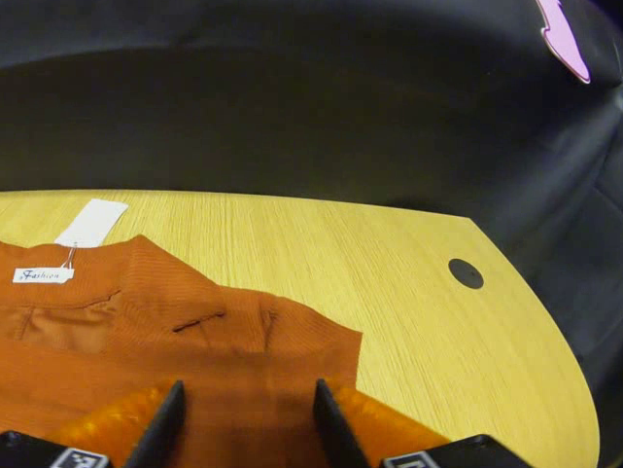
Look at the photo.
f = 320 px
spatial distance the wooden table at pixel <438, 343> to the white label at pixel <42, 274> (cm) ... 32.9
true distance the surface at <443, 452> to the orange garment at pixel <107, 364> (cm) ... 18.0
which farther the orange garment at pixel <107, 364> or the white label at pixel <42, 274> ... white label
